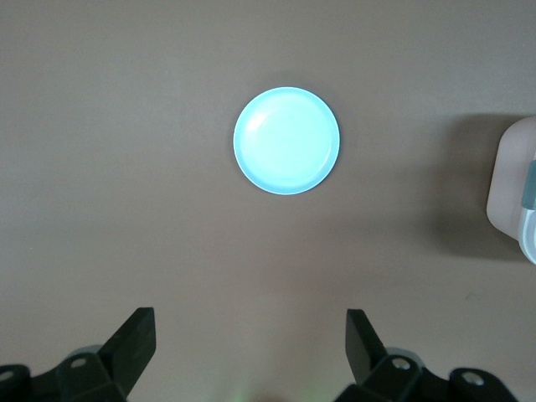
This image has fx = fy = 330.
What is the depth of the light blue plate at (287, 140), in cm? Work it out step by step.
Real size ~ 18.3 cm
Opposite edges: (248, 178), (324, 103)
Apparent size = sqrt((324 - 248)**2 + (178 - 103)**2) = 107 px
Depth = focal length * real size / apparent size = 330 * 18.3 / 107 = 56.4 cm
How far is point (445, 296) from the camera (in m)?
0.615
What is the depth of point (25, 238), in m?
0.663
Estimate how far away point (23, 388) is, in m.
0.096
